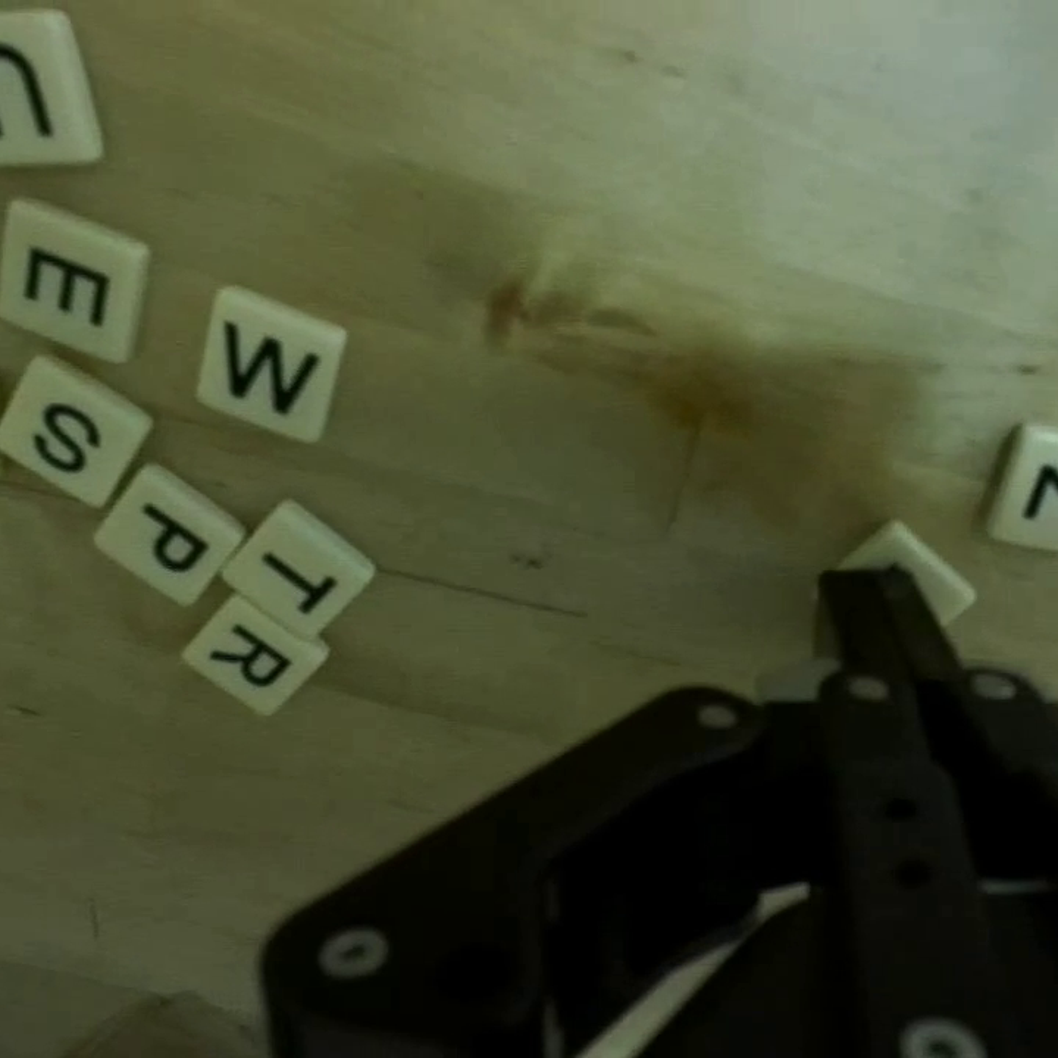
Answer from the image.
Question: How wide must the gripper open to fit around the tile at (276, 347)? [meters]
Answer: 0.019 m.

Question: Estimate how far the tile at (276, 347) lies from the block at (2, 53) in the physical scene.
Options: 0.086 m | 0.049 m
Answer: 0.049 m

